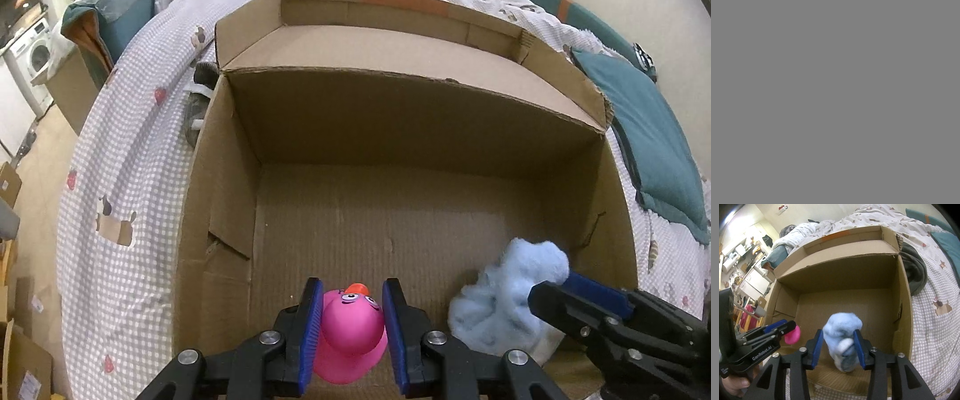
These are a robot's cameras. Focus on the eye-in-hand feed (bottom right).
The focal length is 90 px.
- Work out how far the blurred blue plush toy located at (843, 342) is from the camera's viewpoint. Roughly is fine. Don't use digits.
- four inches
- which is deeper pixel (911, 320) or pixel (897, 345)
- pixel (897, 345)
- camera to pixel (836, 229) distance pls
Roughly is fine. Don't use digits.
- twenty-seven inches
